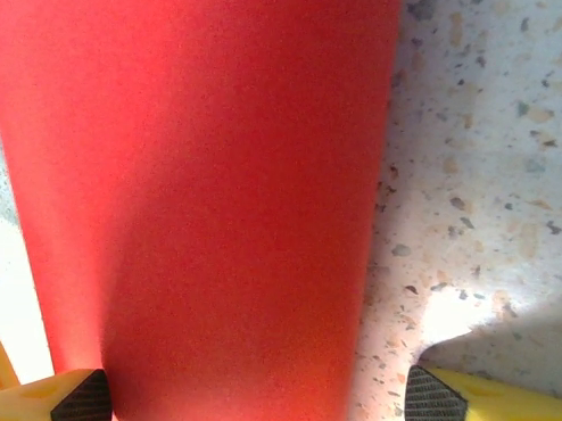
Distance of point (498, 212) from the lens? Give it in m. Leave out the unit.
0.076
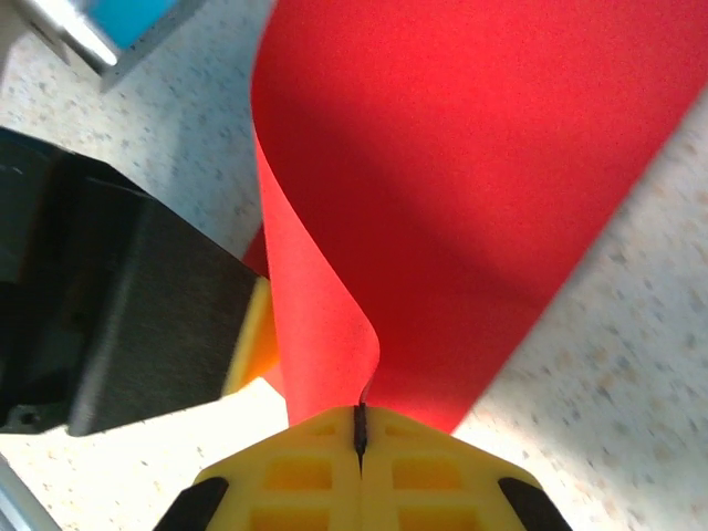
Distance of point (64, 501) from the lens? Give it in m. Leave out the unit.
0.213
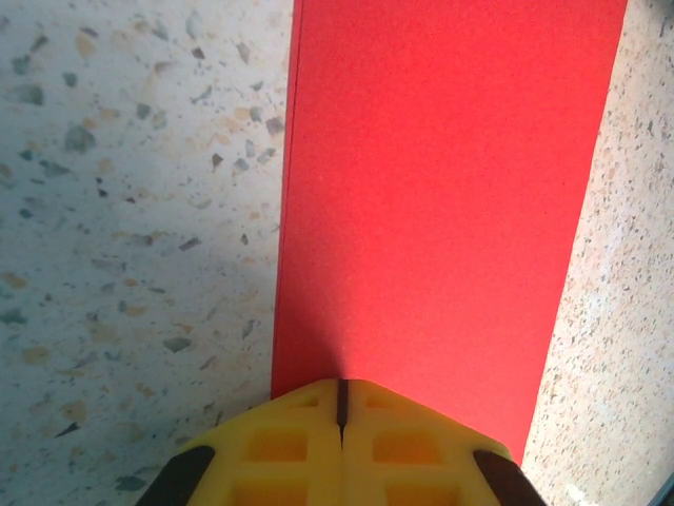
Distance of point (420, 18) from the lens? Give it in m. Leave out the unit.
0.079
